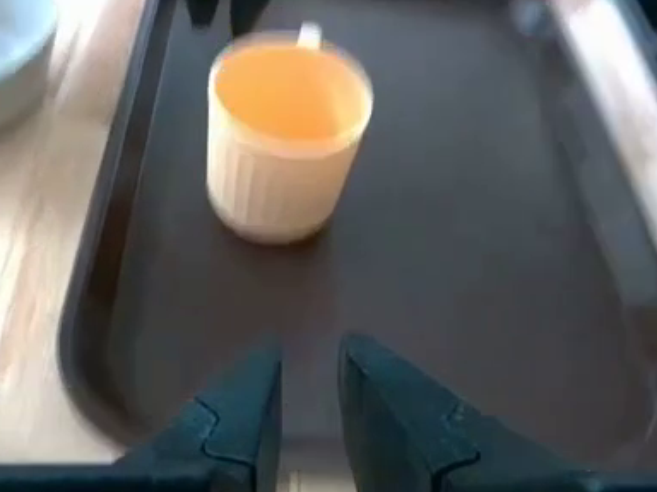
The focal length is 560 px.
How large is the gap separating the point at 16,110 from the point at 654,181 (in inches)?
18.27

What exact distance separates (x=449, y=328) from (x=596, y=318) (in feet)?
0.323

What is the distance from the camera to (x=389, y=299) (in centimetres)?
34.0

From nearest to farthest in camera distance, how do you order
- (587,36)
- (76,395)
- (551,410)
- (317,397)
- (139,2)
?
(76,395) < (317,397) < (551,410) < (139,2) < (587,36)

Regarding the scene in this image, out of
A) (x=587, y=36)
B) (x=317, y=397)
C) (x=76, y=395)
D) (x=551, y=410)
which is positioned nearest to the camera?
(x=76, y=395)

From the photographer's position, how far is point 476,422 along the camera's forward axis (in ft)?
0.229

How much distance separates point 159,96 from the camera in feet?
1.314

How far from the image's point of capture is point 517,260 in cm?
37.7

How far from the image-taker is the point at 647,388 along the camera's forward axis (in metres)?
0.339

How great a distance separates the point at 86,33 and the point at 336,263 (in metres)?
0.280

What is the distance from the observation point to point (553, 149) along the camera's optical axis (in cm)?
44.8

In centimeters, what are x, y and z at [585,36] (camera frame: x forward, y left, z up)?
(55.5, -24.0, 19.7)

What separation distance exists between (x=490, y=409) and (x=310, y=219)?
0.146 m

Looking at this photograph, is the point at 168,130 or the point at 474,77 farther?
the point at 474,77

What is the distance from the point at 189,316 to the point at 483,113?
289mm

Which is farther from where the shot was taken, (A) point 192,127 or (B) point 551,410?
(A) point 192,127

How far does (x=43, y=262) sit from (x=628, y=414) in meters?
0.346

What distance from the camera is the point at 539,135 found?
45.4 centimetres

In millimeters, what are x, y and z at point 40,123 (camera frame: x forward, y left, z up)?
(367, 201, 85)

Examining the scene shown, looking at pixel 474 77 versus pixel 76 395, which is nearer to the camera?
pixel 76 395

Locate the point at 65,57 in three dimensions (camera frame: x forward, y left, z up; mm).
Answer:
(407, 201, 145)

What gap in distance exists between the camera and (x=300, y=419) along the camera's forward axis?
0.939ft

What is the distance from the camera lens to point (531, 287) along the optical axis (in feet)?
1.204
